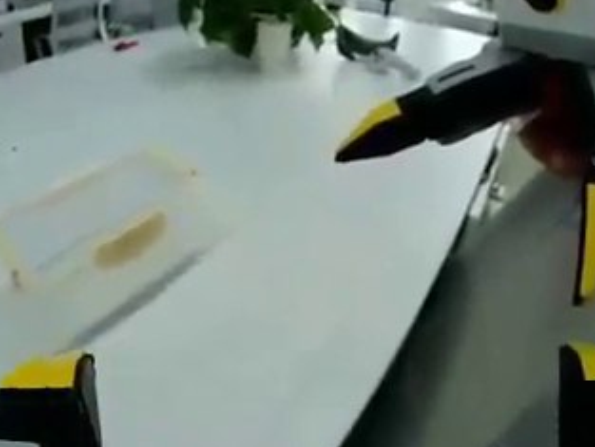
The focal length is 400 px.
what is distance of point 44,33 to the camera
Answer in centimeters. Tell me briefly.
The distance from the camera to point 44,33 is 230.9 centimeters.

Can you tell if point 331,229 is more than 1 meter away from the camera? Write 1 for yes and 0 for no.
0

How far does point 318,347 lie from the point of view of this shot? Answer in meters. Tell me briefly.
Point 318,347 is at a depth of 0.292 meters.

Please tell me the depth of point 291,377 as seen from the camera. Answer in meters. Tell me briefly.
Measured from the camera, point 291,377 is 0.270 meters away.

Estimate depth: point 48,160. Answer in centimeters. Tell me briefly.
The depth of point 48,160 is 49.4 centimeters.

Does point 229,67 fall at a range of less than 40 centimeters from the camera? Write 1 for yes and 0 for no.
0

